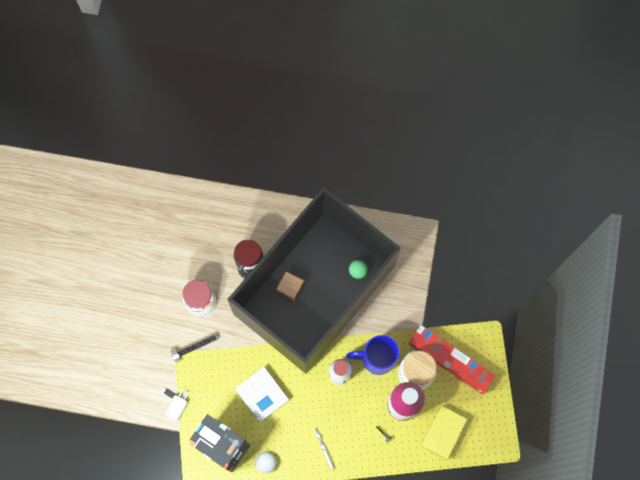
real length of the sponge at 444,432:
0.09 m
estimated width of the bottle at 405,401:
0.07 m
the sponge at 444,432 width across:
0.06 m
the box at 262,394 span across:
0.07 m
